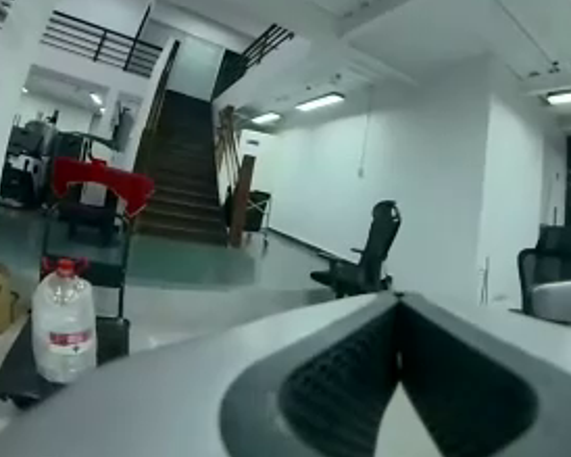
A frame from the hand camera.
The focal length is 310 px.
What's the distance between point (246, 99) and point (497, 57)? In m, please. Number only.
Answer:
4.27
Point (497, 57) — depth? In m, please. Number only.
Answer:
2.33
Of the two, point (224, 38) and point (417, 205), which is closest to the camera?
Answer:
point (417, 205)
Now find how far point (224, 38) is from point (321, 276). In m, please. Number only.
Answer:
8.31
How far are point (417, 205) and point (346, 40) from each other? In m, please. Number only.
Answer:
1.87
